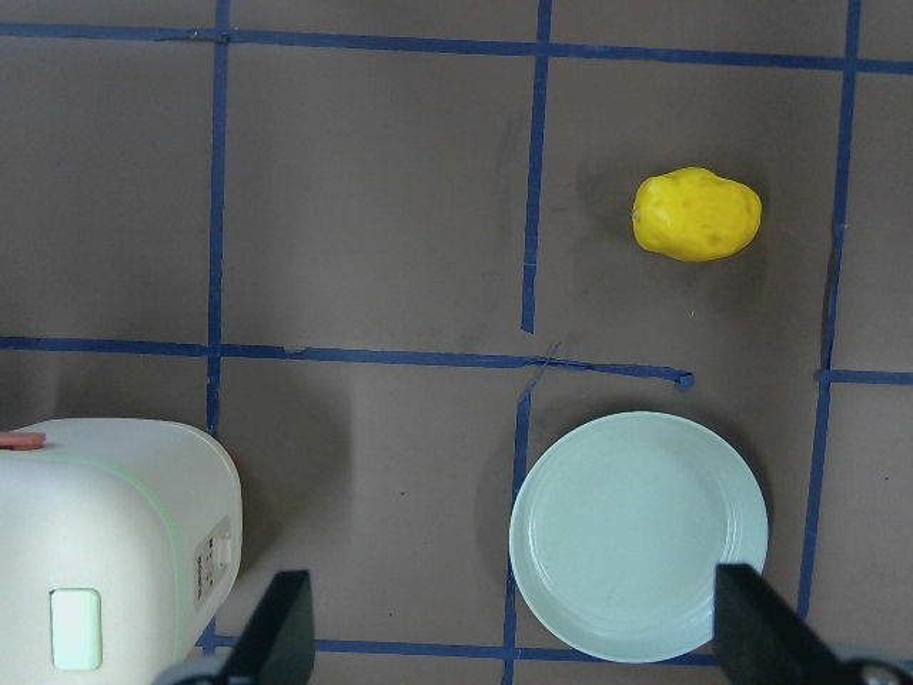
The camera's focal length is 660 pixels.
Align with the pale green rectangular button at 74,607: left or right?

left

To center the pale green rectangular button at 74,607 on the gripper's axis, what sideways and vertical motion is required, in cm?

21.3 left; 9.6 down

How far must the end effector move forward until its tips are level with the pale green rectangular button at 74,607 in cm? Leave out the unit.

17.5

